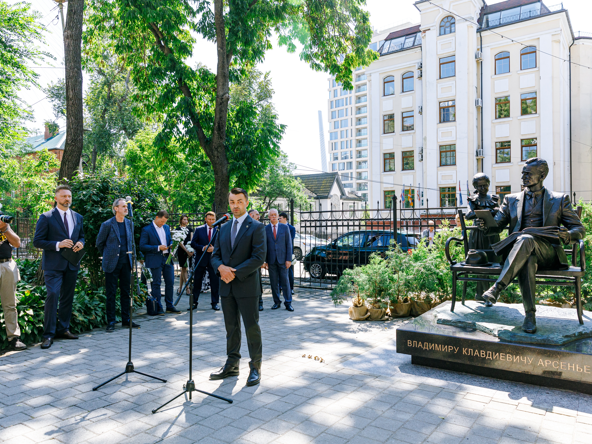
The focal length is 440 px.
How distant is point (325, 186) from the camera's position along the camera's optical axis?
190 feet

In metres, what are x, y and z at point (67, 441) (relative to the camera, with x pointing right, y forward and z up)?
(-1.78, 3.39, -1.71)

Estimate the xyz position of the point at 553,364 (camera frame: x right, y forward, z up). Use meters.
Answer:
(2.58, 4.38, -1.43)

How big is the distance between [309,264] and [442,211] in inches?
211

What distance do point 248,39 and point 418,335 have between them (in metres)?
10.8

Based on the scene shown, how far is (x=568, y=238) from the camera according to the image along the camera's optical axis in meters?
4.84

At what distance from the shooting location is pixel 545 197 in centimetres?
517

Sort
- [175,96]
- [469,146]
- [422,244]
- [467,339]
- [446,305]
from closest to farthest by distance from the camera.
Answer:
[467,339] < [446,305] < [422,244] < [175,96] < [469,146]

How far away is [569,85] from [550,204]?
3394cm

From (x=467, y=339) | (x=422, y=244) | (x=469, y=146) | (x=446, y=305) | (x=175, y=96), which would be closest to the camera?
(x=467, y=339)

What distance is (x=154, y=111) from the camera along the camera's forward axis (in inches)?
581

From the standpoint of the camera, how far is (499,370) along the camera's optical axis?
4770 mm

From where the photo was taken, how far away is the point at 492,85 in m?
30.8

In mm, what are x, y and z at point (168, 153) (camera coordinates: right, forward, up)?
(-4557, 15562, 2430)

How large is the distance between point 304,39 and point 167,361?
12.7 metres

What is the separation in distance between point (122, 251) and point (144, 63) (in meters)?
9.69

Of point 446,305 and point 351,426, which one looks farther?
point 446,305

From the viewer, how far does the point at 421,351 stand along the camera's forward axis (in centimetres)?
514

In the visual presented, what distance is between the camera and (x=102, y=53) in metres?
16.4

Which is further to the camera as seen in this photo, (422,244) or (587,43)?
(587,43)

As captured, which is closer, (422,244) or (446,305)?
(446,305)

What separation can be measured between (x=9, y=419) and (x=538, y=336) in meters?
5.16

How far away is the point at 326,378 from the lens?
488 cm
